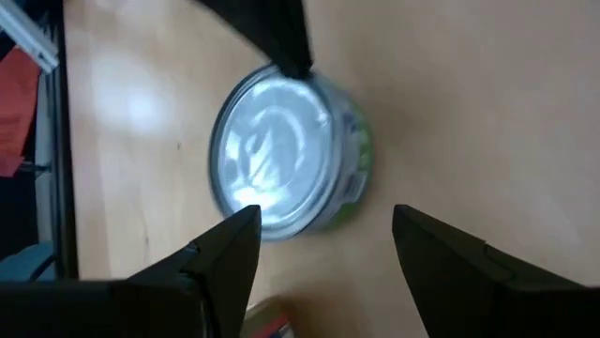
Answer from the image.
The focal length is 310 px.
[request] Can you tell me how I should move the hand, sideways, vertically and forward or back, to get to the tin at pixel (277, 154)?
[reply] Go 0.020m to the left, 0.012m up and 0.041m forward.
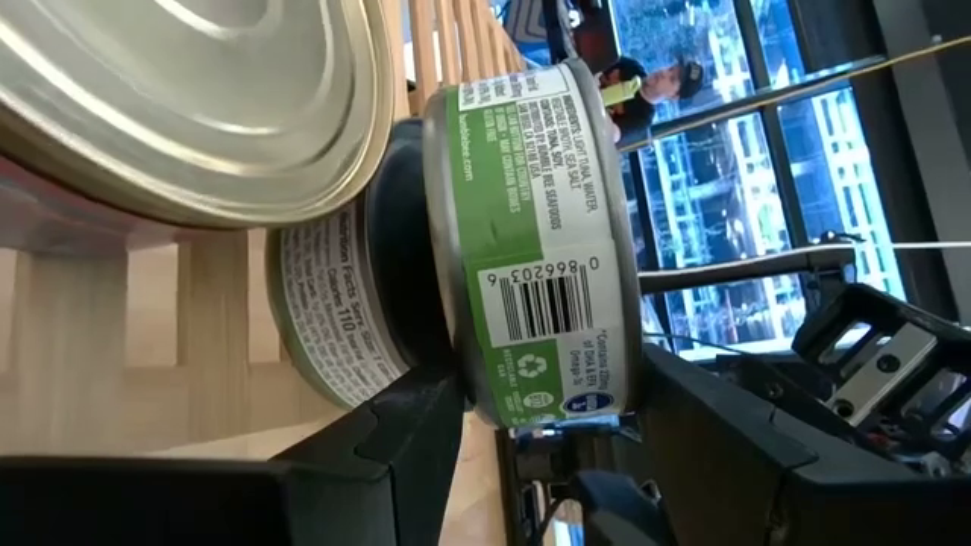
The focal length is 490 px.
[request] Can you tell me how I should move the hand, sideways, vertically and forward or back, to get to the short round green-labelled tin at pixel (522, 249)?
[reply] Go 0.004m to the left, 0.030m up and 0.013m back.
